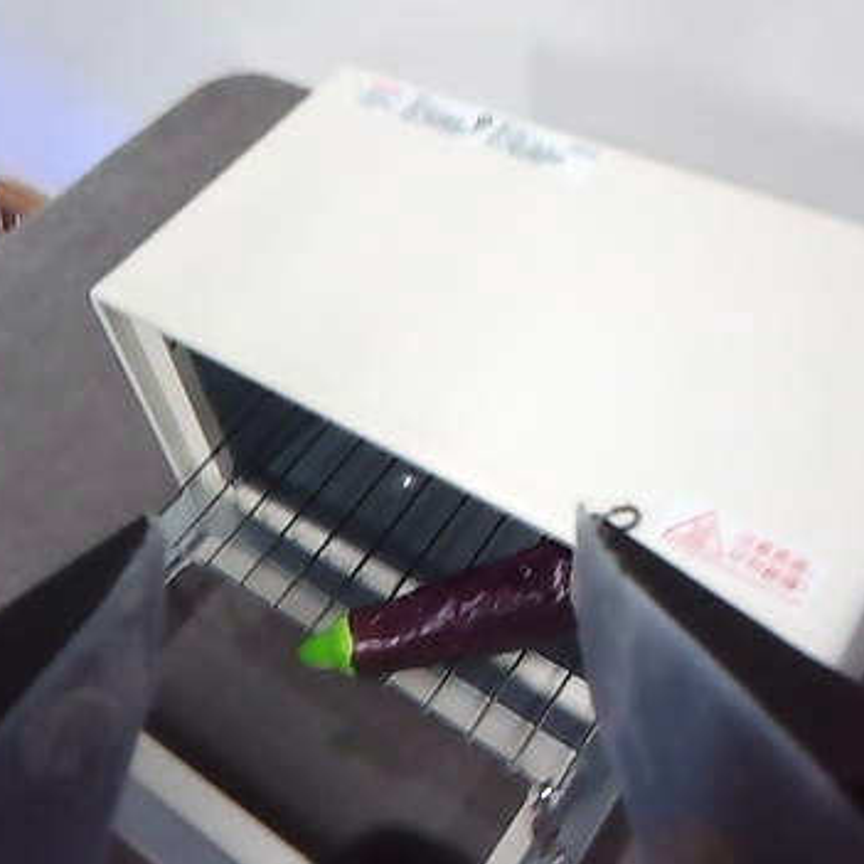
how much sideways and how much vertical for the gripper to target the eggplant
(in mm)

41 to the right, then 216 down

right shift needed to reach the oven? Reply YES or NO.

YES

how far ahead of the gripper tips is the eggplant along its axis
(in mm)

290

